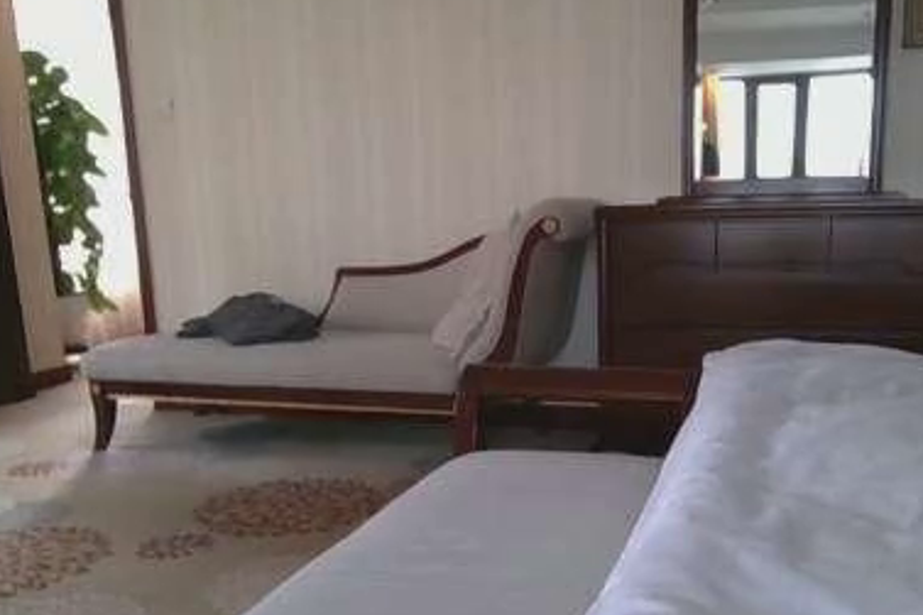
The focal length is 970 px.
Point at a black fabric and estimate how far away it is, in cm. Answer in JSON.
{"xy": [255, 319], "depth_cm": 345.1}
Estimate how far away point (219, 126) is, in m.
3.79
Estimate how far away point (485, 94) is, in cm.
350.7
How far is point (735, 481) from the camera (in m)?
0.97
